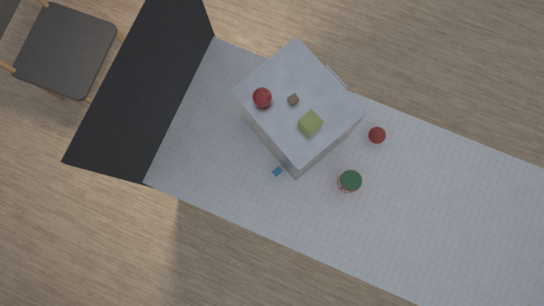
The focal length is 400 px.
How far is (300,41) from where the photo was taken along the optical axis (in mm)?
1401

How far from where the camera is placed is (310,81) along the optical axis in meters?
1.364

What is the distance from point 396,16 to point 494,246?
1.536 m

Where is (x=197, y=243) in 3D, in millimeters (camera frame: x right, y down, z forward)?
(-428, 518, 2287)

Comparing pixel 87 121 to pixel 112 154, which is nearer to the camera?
pixel 87 121

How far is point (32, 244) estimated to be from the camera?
2.309 metres

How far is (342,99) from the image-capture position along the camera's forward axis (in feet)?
4.430

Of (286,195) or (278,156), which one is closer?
(278,156)

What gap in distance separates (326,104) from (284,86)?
0.156m

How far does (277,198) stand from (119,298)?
4.073 feet

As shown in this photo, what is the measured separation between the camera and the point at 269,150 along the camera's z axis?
64.53 inches

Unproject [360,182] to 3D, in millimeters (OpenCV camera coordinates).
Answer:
(340, 113, 1532)

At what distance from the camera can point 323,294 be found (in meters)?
2.222

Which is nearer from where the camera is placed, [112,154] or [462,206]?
[112,154]

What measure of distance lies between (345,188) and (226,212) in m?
0.492

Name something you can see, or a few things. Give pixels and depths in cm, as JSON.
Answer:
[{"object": "cube", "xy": [310, 122], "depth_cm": 127.8}, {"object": "jar", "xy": [349, 181], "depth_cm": 153.4}, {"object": "block", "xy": [292, 99], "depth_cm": 132.0}]

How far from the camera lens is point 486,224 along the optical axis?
1600 mm

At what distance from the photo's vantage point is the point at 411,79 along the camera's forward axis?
7.953ft
